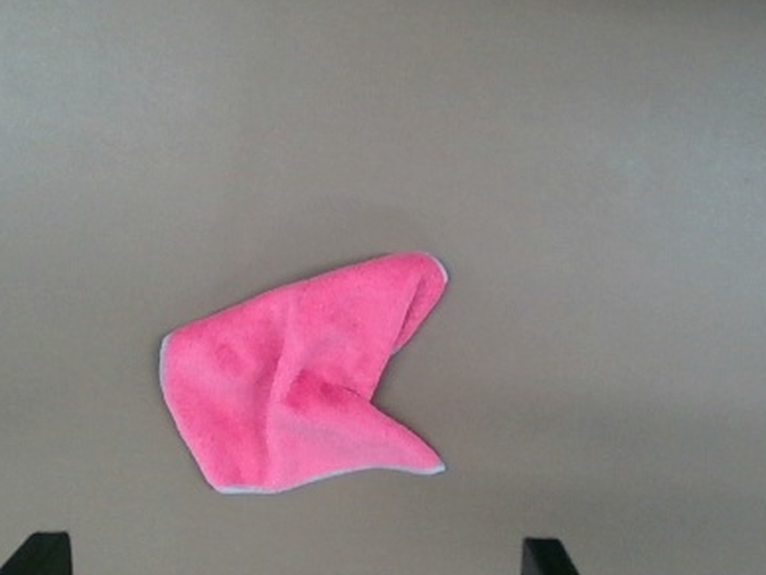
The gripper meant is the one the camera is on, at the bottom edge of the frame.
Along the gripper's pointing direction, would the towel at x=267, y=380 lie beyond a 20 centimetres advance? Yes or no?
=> yes
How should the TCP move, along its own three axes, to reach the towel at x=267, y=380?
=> left by 5.0 centimetres / down by 6.5 centimetres / forward by 40.1 centimetres
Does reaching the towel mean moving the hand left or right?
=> left
